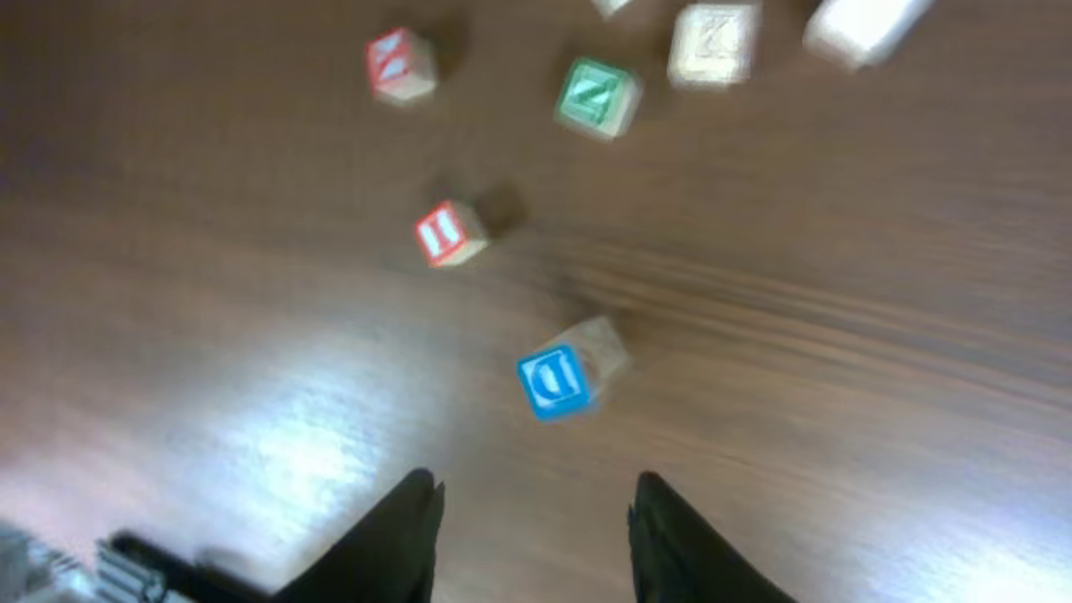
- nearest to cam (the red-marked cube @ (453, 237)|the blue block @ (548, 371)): blue block
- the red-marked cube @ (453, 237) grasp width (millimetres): 41
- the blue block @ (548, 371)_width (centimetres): 2.8
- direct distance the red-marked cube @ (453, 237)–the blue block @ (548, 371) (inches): 5.2
